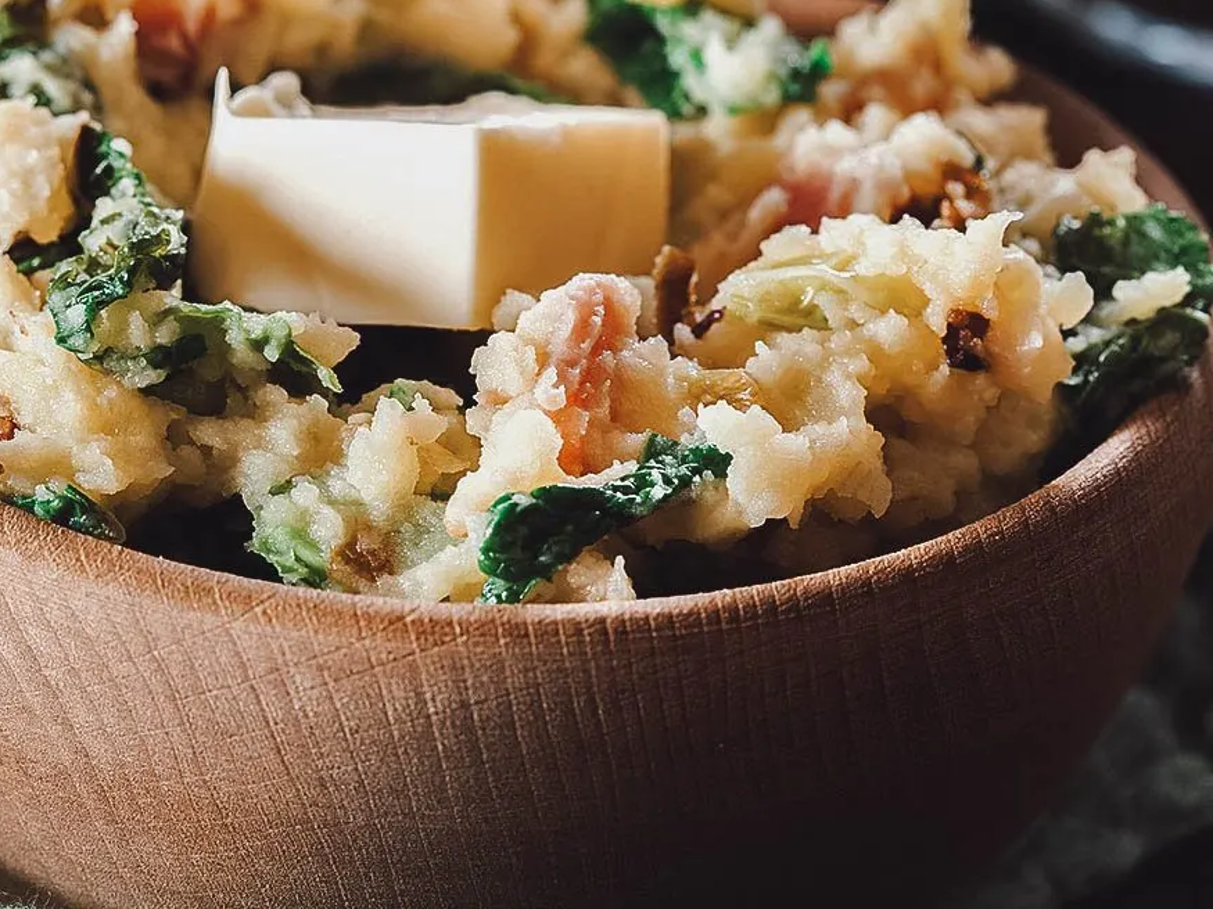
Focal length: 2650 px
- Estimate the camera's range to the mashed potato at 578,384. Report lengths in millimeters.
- 230 millimeters
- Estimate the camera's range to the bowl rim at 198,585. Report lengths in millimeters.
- 215 millimeters
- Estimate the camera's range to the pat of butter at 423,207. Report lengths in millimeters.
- 249 millimeters
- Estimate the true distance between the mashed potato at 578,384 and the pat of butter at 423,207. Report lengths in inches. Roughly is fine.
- 1 inch
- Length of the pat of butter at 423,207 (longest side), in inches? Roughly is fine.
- 2 inches
